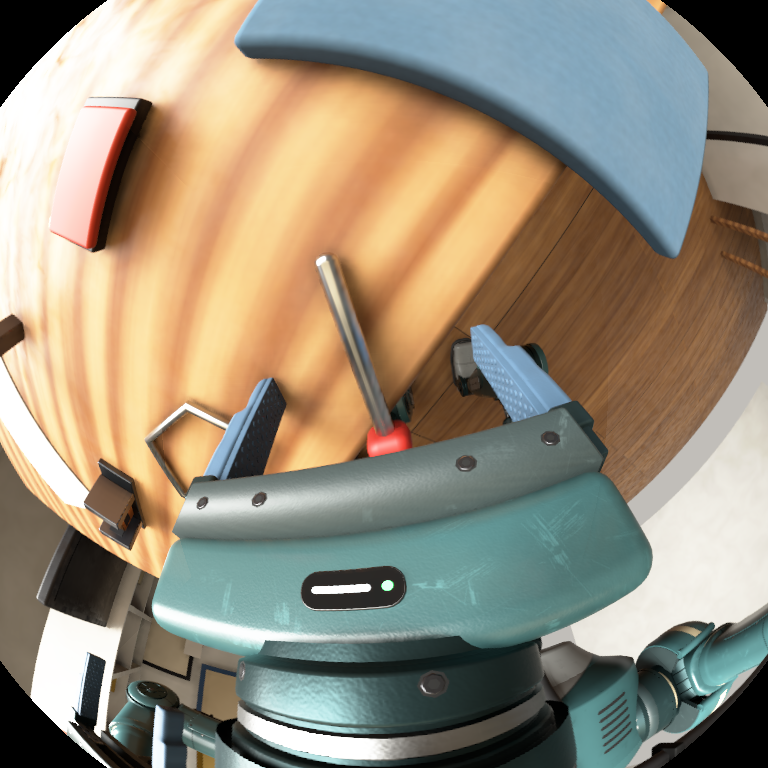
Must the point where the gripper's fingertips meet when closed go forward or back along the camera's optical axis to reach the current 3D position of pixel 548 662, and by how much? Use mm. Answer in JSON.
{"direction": "forward", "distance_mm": 28}

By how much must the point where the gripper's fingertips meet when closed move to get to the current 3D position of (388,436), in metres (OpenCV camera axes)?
(0.009, 0.038, 0.002)

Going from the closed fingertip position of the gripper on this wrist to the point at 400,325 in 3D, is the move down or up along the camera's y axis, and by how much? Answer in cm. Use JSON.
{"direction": "up", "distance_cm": 2.0}

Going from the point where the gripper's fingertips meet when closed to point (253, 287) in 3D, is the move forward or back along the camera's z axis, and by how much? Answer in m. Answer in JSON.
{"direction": "back", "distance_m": 0.028}

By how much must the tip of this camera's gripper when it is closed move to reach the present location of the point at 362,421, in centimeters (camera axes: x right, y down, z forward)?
(-0.7, 3.2, 2.0)

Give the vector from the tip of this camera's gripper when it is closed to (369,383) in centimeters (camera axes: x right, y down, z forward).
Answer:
(-0.1, 0.9, -1.3)

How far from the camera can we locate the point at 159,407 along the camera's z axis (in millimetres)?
159

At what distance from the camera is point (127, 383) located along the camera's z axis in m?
0.147

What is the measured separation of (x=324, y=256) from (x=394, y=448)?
10.2 centimetres

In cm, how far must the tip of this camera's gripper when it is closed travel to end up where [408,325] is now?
3.0

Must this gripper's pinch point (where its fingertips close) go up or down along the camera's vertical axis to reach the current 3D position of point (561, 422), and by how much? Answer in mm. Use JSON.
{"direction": "down", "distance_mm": 18}

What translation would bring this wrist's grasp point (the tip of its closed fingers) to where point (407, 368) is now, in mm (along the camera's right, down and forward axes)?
(19, 1, 1)

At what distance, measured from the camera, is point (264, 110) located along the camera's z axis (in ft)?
0.252

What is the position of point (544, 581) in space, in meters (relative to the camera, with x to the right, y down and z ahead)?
(0.025, 0.031, 0.032)

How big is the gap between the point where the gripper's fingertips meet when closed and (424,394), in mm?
935

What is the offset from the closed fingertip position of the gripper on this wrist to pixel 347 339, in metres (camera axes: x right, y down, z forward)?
(-0.010, -0.011, -0.025)

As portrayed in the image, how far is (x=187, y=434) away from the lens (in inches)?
6.82

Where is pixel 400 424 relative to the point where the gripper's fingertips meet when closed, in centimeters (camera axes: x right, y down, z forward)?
(1.6, 3.2, 0.9)
